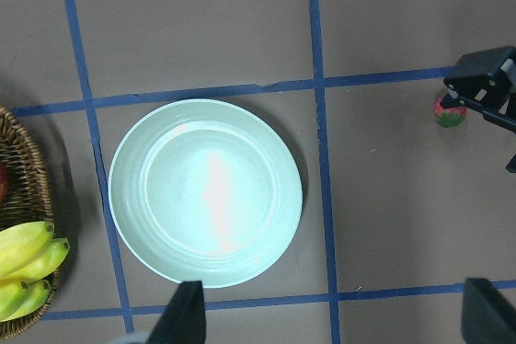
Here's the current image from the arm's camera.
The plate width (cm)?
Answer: approximately 19.7 cm
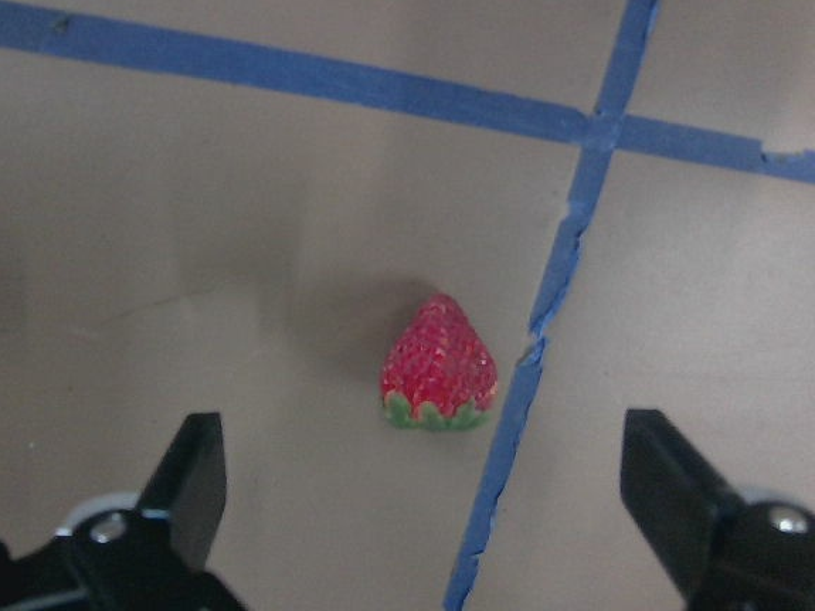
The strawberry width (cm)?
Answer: approximately 2.8 cm
